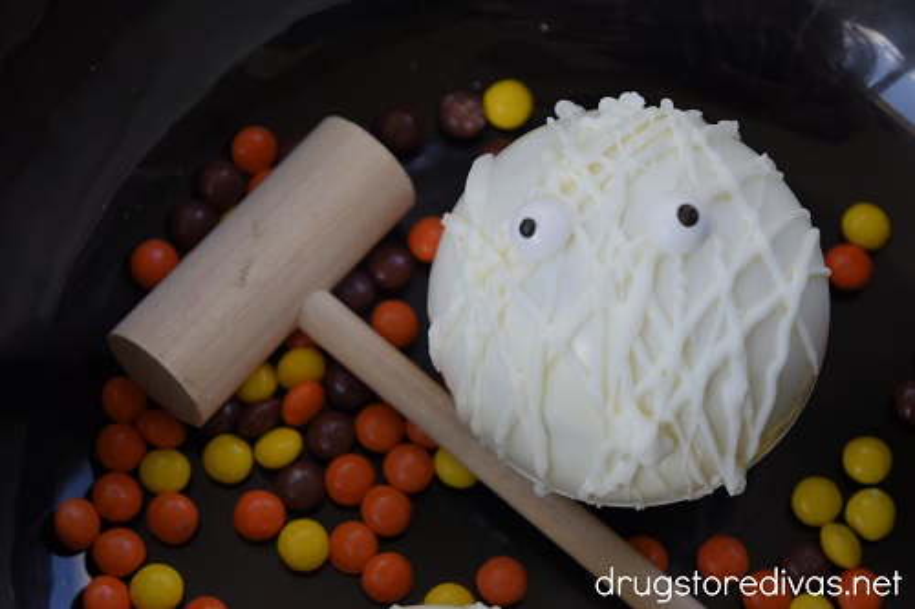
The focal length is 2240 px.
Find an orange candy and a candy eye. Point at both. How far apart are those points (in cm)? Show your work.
Orange candy: pixel (352, 545), depth ≈ 48.1 cm
Candy eye: pixel (540, 229), depth ≈ 42.0 cm
Offset in the image plane ≈ 7.6 cm
Depth offset = 48.1 − 42.0 = 6.1 cm
Straight-line distance = √(offset in the image plane² + depth offset²) = √(7.6² + 6.1²) = 9.7 cm
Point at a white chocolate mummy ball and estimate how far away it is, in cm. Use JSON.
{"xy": [630, 306], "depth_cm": 41.7}
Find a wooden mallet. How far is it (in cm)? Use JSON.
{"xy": [295, 293], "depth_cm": 48.1}
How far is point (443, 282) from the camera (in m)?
0.45
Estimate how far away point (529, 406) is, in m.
0.43
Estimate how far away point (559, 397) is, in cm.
42.7
